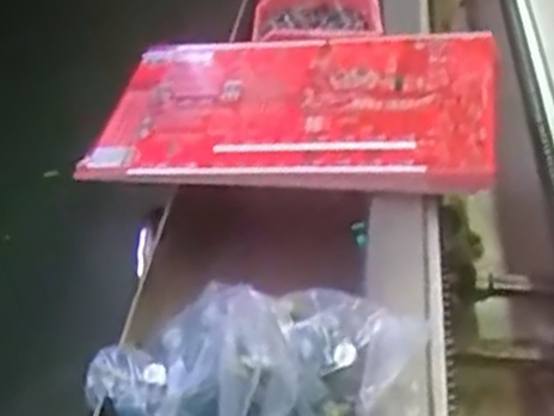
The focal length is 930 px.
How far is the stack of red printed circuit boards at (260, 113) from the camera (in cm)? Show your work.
Edges: (110, 113), (497, 113)
Real size ≈ 32.4 cm
Size in the image = 497 - 110 = 387 px
Depth = focal length · real size / size in the image = 930 · 32.4 / 387 = 77.9 cm
